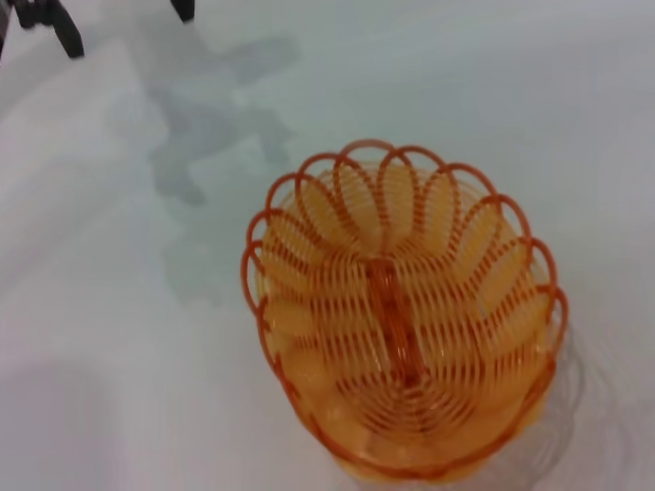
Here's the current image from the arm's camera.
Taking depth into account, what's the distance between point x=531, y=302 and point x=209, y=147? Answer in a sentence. It comes to 0.222 meters.
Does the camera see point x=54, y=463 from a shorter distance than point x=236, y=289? yes
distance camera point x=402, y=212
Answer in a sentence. I'd estimate 0.329 meters.
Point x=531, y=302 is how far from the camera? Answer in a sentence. I'd say 0.269 meters.
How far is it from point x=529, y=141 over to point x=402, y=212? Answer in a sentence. The distance is about 0.100 meters.
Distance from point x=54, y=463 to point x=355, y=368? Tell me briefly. About 0.130 meters, straight-line.
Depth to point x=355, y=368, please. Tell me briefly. Somewhere near 0.271 meters.
